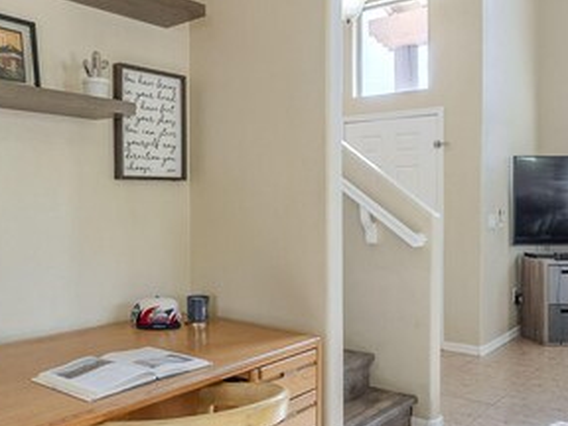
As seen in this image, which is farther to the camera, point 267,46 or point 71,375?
point 267,46

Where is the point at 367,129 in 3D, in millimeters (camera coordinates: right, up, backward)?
(776, 811, -5689)

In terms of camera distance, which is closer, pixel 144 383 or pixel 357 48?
pixel 144 383

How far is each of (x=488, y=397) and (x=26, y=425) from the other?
131 inches

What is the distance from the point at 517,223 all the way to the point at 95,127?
4.53 m

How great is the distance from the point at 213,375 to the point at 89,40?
1361 mm

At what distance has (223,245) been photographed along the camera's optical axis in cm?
252

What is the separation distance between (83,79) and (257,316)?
1.16 meters

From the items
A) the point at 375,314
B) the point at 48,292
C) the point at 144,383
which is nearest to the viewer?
the point at 144,383

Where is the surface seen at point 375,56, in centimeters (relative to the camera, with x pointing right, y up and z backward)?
(87, 153, -576)

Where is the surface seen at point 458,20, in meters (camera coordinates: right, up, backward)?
(1.46, 1.65, -5.12)

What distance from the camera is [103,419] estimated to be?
4.48 ft

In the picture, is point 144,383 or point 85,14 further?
point 85,14

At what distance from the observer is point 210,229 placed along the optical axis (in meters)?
2.57

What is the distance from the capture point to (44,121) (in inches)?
79.7

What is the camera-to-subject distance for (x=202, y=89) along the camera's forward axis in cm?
255

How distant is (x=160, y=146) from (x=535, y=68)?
16.7 ft

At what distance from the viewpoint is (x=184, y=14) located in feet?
7.67

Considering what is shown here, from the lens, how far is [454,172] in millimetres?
5188

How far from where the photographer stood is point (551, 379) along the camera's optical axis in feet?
14.3

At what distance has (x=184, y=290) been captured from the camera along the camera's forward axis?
8.56 ft

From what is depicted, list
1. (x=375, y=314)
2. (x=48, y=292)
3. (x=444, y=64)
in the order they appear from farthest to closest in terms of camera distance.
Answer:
(x=444, y=64) → (x=375, y=314) → (x=48, y=292)

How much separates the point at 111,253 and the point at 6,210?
1.57 ft
